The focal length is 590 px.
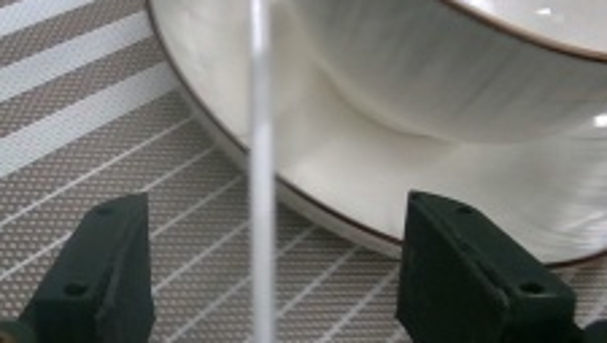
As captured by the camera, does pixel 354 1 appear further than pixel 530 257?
Yes

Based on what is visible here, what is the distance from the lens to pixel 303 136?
0.606 feet

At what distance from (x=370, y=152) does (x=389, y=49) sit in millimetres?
53

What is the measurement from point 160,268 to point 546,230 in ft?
0.381

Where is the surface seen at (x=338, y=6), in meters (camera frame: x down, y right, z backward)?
(-0.039, 0.008, -0.144)

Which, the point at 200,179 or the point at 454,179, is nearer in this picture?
the point at 200,179

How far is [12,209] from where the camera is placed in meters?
0.145

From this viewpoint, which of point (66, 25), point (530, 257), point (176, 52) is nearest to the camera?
point (530, 257)

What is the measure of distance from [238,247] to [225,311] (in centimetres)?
2.0

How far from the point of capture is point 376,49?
144mm

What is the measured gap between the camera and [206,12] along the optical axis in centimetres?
19.6

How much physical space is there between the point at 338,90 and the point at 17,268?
116 millimetres

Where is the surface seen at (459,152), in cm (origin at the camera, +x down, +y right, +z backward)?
(-0.6, 5.1, -20.4)

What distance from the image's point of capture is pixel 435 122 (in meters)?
0.158

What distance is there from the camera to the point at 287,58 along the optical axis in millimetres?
204

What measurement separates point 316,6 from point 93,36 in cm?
8.1

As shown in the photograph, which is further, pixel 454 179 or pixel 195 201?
pixel 454 179

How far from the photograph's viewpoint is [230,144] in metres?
0.146

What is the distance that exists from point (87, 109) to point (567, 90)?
127 millimetres

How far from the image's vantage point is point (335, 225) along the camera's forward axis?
0.148 metres

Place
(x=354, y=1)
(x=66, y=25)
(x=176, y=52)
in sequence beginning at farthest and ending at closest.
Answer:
(x=66, y=25), (x=176, y=52), (x=354, y=1)

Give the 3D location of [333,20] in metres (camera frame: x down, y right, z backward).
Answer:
(-0.037, 0.007, -0.148)

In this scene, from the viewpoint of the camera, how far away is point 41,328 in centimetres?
6.6
